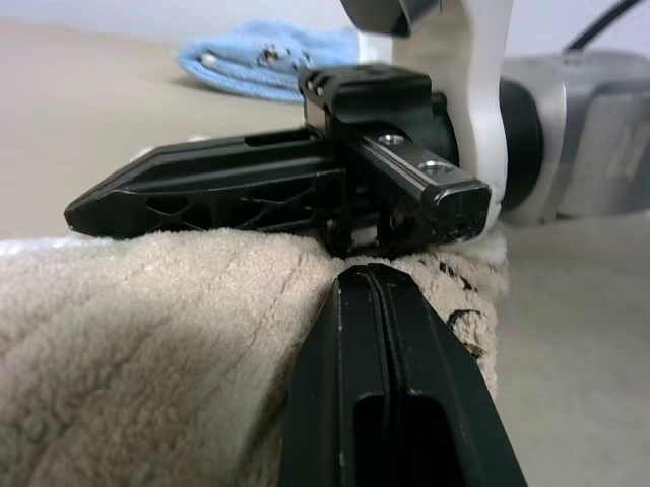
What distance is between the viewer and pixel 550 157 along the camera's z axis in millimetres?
113

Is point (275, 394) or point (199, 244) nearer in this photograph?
point (275, 394)

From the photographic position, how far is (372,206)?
115mm

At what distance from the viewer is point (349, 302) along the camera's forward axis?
0.078 m

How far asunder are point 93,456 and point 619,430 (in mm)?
129

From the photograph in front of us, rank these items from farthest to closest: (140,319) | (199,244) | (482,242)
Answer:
(482,242) → (199,244) → (140,319)

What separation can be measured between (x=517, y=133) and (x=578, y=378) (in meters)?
0.079

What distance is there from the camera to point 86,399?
0.058 meters

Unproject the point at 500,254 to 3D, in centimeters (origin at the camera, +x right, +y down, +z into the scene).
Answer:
(5.2, 0.3, 11.8)

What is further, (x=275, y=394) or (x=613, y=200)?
(x=613, y=200)

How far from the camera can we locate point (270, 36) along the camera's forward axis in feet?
1.122

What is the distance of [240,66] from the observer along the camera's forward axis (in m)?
0.317

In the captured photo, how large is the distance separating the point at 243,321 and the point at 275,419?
1.9 centimetres

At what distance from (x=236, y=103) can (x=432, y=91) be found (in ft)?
0.750

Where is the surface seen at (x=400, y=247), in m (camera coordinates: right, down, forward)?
(0.021, 0.001, 0.110)

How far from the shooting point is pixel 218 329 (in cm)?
7.2

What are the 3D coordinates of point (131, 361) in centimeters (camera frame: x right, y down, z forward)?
(-3.0, 1.8, 6.1)

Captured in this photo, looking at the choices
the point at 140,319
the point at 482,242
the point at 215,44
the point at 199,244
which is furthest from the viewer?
the point at 215,44

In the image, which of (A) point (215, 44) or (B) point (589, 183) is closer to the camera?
(B) point (589, 183)

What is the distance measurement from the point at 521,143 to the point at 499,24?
3.3 cm

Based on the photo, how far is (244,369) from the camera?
0.226 feet

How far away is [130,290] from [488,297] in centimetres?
8.4

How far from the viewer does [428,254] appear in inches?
4.30
